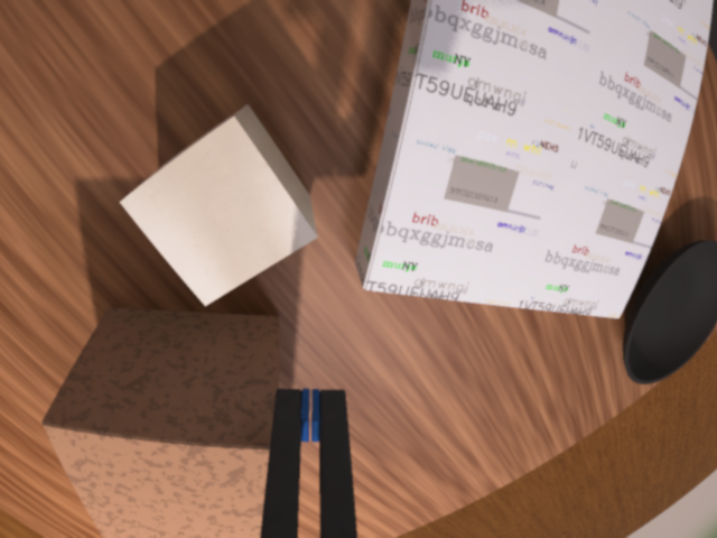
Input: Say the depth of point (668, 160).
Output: Its depth is about 16.0 cm.
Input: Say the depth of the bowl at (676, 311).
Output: Its depth is about 23.5 cm.
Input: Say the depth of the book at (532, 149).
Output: Its depth is about 14.8 cm.
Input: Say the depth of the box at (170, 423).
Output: Its depth is about 12.2 cm.
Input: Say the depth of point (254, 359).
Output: Its depth is about 16.0 cm.
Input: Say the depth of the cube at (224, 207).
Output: Its depth is about 11.9 cm.
